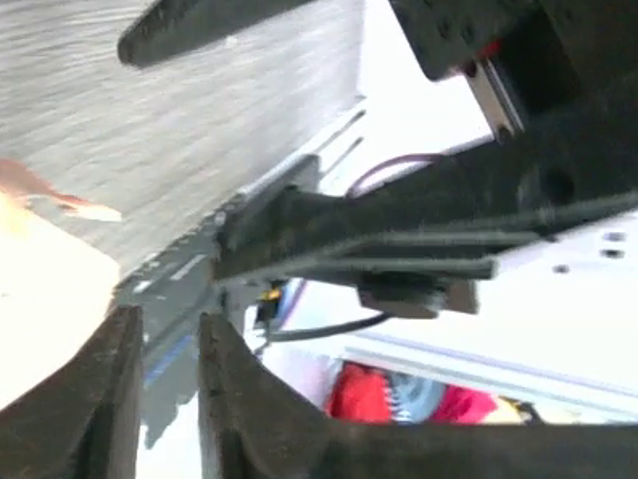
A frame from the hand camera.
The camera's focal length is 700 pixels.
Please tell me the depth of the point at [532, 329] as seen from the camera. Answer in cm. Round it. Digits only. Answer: 76
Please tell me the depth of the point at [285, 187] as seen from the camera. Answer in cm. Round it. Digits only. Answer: 51
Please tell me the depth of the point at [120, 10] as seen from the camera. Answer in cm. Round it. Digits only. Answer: 27
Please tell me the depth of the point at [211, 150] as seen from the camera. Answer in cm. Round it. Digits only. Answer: 39
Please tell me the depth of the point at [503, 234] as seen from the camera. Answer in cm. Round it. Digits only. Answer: 15
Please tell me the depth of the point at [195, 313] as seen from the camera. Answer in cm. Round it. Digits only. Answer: 40
